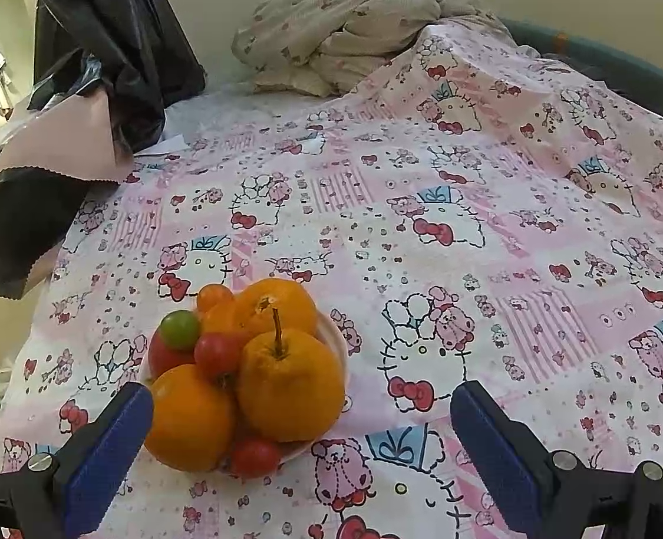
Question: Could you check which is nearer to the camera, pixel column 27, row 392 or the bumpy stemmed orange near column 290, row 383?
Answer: The bumpy stemmed orange near column 290, row 383

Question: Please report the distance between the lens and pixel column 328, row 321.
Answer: Approximately 341 mm

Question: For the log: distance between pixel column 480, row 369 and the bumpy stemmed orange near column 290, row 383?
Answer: Approximately 181 mm

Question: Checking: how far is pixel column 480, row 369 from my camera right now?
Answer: Approximately 298 mm

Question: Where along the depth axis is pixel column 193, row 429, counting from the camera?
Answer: Approximately 205 mm

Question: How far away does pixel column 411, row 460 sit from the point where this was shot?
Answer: Approximately 250 mm

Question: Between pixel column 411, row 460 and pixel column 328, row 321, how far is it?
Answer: Approximately 150 mm

